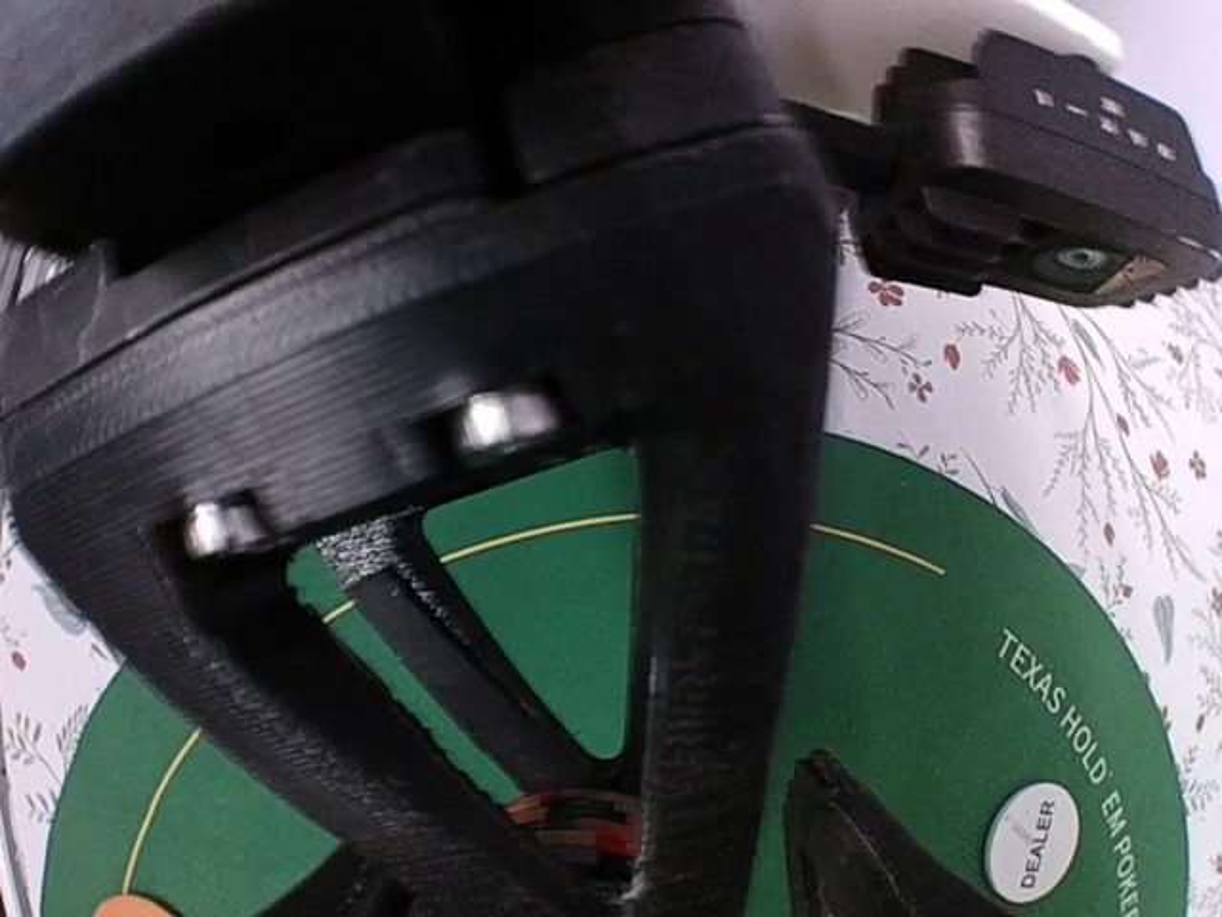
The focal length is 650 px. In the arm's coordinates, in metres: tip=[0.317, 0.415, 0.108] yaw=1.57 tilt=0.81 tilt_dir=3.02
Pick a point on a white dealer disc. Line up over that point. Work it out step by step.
White dealer disc: at (1033, 839)
Where the gripper would land: (622, 786)
Gap right in the picture ≈ 0.167 m
Gap up in the picture ≈ -0.059 m
Picture right, in the arm's axes = (cos(yaw), sin(yaw)) = (cos(1.57), sin(1.57)) = (0.001, 1.000)
Picture up, in the arm's axes = (-sin(yaw), cos(yaw)) = (-1.000, 0.001)
Move = gap right × picture right + gap up × picture up = 0.167 × (0.001, 1.000) + (-0.059) × (-1.000, 0.001) = (0.059, 0.167) m
Target = tip + move = (0.317, 0.415) + (0.059, 0.167) = (0.376, 0.582) m
Distance to move = √(0.059² + 0.167²) = 0.177 m
Lined up to begin with (within 0.02 m)? 0.177 ≥ 0.02, so no
